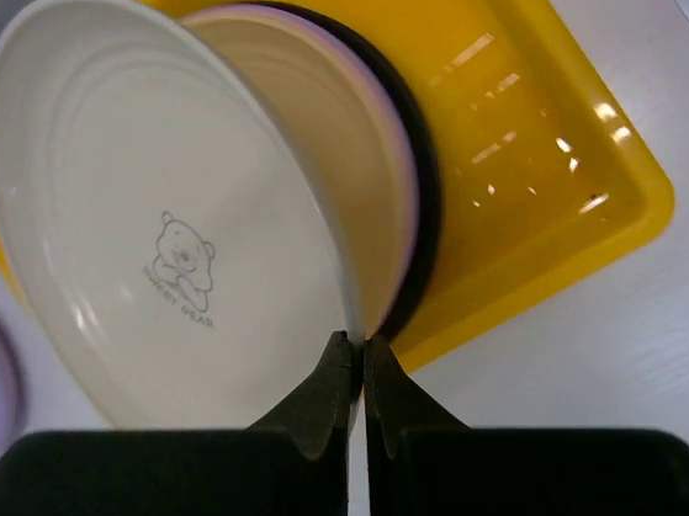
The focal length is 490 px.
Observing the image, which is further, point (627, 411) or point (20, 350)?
point (20, 350)

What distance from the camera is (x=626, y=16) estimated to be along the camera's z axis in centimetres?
23.2

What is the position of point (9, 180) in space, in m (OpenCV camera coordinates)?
(-0.141, -0.033, 0.210)

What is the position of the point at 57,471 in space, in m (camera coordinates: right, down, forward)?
(-0.019, 0.014, 0.033)

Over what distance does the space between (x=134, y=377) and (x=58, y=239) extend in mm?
70

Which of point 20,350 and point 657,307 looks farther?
point 20,350

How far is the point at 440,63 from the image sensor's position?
26.9 centimetres

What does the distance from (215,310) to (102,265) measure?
0.06 m

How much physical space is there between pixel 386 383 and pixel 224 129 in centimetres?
10.3

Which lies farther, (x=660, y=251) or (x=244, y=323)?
(x=660, y=251)

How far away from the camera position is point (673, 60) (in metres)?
0.23

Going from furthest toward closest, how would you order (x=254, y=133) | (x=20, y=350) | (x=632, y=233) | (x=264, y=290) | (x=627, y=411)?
(x=20, y=350) → (x=627, y=411) → (x=632, y=233) → (x=264, y=290) → (x=254, y=133)

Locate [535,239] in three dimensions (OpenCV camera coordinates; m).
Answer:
(0.107, -0.010, 0.268)

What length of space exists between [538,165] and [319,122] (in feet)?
0.40

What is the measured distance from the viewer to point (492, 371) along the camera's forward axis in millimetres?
294

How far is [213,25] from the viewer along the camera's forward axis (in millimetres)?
240

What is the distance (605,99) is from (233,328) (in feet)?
0.58

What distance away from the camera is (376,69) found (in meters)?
0.23

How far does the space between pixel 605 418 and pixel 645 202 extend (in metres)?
0.14

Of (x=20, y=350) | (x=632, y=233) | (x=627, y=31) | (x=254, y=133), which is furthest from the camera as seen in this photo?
(x=20, y=350)

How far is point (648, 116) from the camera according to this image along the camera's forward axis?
0.24m

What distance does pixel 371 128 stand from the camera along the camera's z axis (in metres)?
0.22

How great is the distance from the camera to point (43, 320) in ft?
0.75
